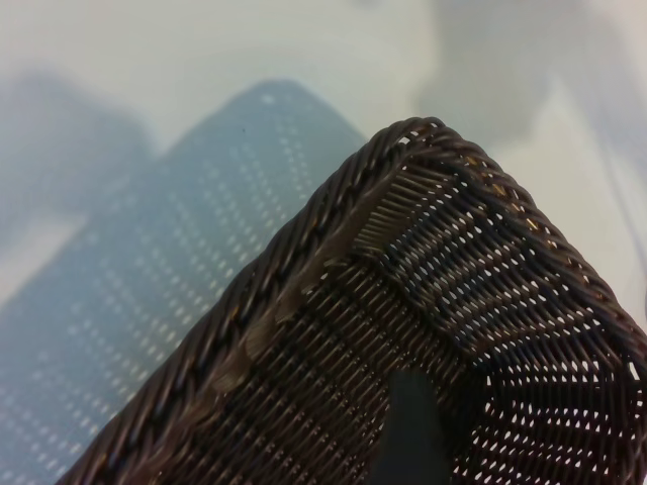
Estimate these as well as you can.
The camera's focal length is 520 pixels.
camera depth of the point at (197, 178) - 18.6 cm.
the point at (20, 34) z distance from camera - 16.8 cm.
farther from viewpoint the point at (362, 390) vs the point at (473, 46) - The point at (473, 46).
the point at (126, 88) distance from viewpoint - 18.1 cm.
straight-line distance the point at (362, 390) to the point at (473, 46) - 17.3 cm.
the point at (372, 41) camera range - 23.2 cm.
